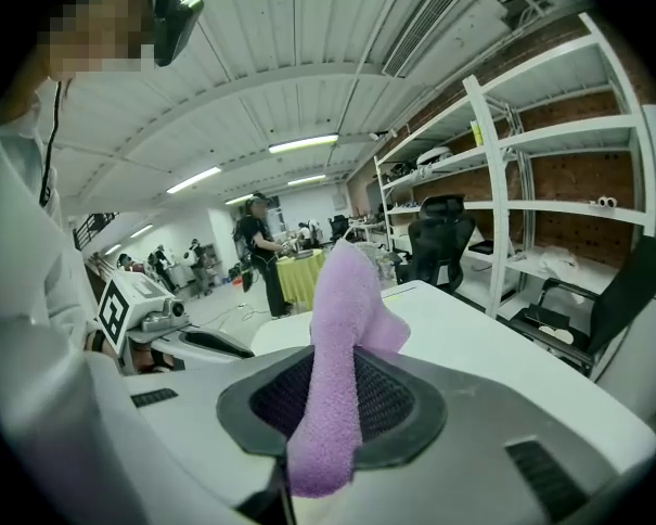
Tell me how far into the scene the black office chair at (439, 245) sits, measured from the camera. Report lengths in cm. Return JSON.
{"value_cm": 102.7}
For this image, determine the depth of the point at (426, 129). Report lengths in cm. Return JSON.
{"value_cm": 134.3}
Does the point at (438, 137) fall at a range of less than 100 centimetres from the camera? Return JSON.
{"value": false}
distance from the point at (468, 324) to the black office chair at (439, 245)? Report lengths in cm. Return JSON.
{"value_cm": 89.5}
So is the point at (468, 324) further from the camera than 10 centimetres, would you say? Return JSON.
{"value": true}
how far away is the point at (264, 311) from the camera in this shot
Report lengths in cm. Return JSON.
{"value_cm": 251.3}
